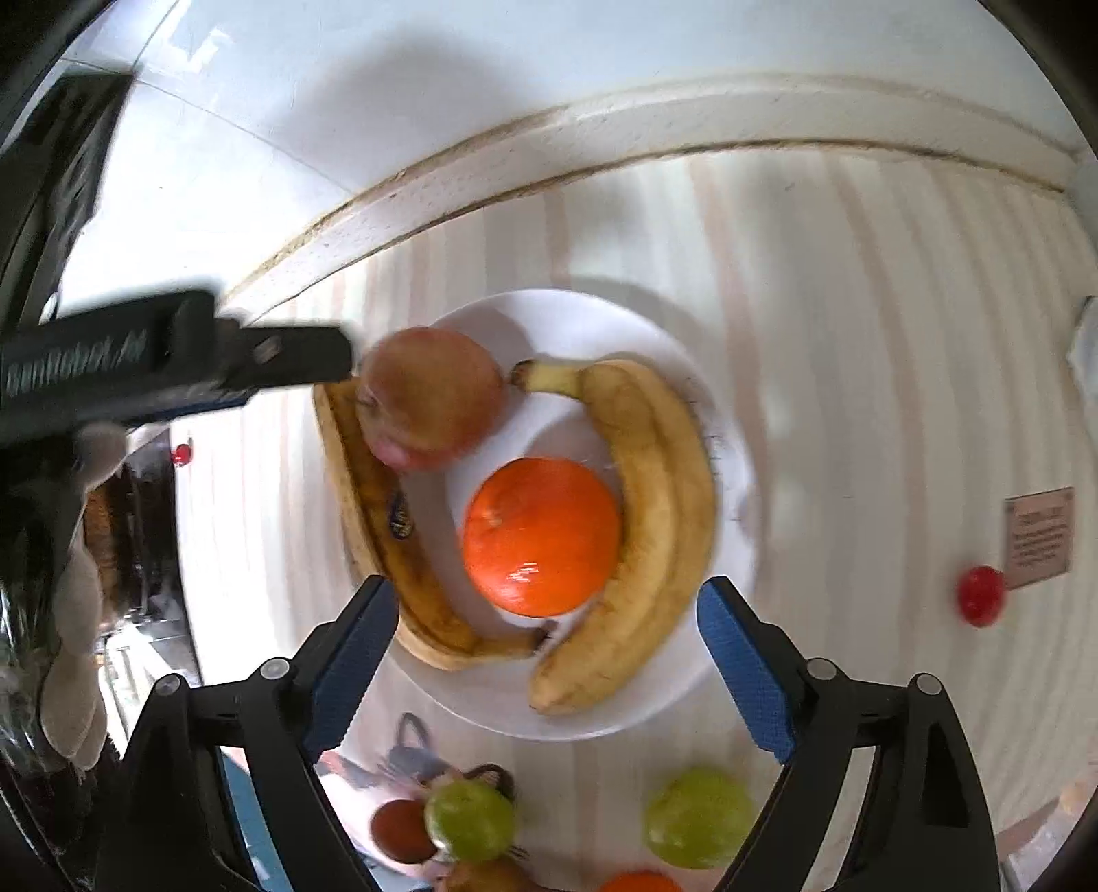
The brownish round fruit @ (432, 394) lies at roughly 15.6 centimetres from the camera.
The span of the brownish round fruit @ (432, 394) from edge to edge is 6.3 centimetres.
